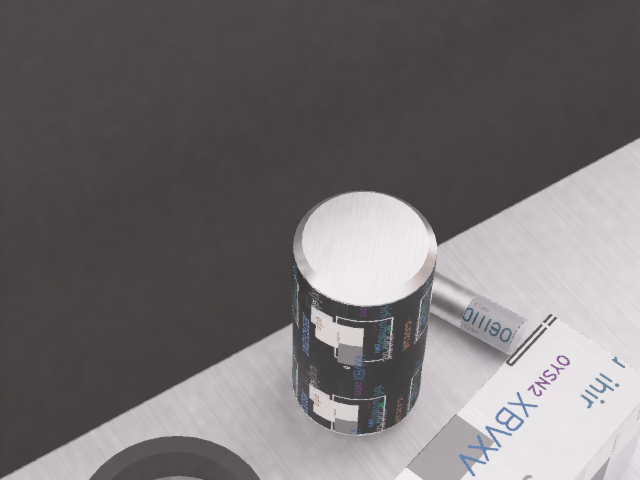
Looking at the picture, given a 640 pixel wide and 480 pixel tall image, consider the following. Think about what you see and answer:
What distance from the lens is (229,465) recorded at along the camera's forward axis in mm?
769

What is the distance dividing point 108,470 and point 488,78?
40.5 cm

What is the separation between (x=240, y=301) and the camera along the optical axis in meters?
1.052

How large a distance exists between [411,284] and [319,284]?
0.041 metres

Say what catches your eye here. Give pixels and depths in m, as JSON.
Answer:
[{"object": "can", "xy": [361, 310], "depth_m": 0.716}]

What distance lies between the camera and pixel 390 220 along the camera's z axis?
2.418 feet

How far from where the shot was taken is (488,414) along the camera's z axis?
73.3cm

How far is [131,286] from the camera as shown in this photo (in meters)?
0.968

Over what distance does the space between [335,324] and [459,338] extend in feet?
0.439

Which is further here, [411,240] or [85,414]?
[85,414]

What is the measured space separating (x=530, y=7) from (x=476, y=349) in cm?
26.8

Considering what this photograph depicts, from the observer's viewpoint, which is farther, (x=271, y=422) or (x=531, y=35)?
(x=531, y=35)

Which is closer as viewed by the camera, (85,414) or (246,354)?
(246,354)

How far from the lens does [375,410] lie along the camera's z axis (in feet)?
2.577

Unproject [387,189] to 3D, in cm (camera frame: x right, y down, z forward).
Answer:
(4.5, -3.4, 106.1)

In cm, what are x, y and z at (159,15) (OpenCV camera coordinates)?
(-8.2, -11.4, 81.3)

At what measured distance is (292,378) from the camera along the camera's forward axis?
817 millimetres

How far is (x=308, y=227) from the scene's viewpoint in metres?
0.734
